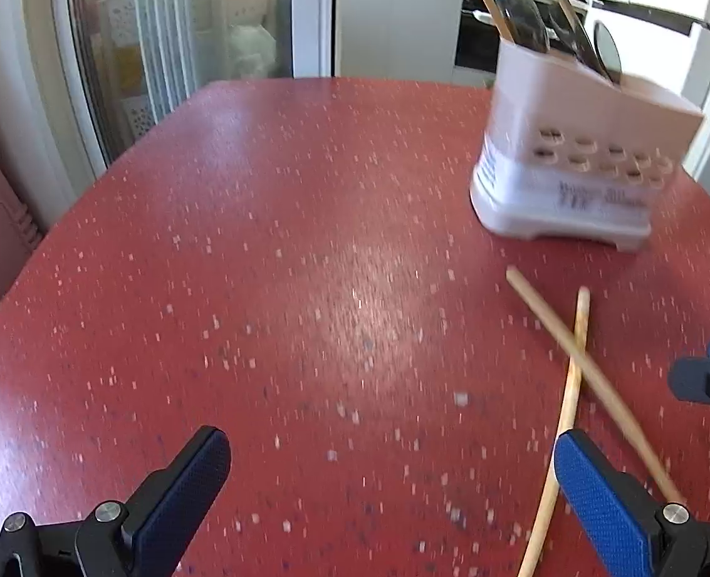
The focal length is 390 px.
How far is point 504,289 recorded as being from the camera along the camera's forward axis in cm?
22.7

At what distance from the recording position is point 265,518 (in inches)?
5.43

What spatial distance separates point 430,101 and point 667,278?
369mm

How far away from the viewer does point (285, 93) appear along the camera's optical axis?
0.50 metres

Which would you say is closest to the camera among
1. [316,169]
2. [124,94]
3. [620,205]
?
[620,205]

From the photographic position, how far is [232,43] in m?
0.66

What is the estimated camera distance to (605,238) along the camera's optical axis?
0.25 m

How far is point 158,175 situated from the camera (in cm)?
34.2

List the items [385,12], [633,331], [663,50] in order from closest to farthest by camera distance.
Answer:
1. [633,331]
2. [663,50]
3. [385,12]

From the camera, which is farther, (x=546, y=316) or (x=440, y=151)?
(x=440, y=151)

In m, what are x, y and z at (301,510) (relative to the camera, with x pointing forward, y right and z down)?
(0.141, -0.024, 0.091)

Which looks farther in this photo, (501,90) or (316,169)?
(316,169)

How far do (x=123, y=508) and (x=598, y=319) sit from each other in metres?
0.25

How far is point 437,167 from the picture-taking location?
334 mm

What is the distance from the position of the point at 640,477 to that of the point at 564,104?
21.2 cm

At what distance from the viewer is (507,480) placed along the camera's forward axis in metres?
0.15

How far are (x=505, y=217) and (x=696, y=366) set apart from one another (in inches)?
6.69

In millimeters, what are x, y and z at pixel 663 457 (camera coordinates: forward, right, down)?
(142, 163, 87)

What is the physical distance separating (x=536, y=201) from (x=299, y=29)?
1.711ft

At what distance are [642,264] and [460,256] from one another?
15.9 cm

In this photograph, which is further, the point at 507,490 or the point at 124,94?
the point at 124,94

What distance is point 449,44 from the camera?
1633 mm

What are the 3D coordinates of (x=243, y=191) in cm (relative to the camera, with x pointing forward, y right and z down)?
(30.8, -9.4, -8.2)
